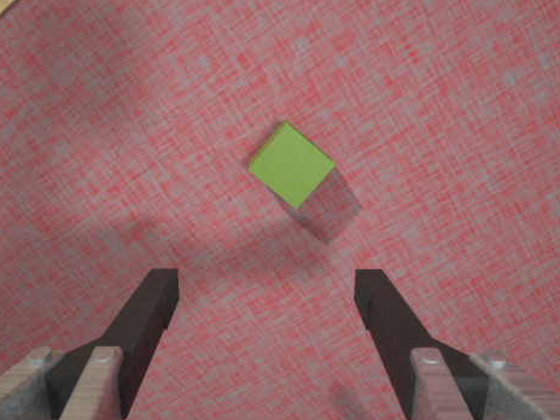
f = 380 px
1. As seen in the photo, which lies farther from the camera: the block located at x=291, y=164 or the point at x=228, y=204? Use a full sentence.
Of the two, the block located at x=291, y=164 and the point at x=228, y=204, the farther is the point at x=228, y=204.
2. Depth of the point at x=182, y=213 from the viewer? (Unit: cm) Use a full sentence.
The z-distance from the camera to the point at x=182, y=213 is 22.7 centimetres.
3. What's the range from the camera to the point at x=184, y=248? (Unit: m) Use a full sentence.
The camera is separated from the point at x=184, y=248 by 0.234 metres.
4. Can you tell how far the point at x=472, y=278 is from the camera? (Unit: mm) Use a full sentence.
Seen from the camera, the point at x=472, y=278 lies at a depth of 245 millimetres.
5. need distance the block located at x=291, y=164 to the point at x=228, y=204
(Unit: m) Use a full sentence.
The vector from the block located at x=291, y=164 to the point at x=228, y=204 has a length of 0.051 metres.
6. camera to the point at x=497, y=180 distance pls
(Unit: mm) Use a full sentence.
The camera is separated from the point at x=497, y=180 by 226 millimetres.
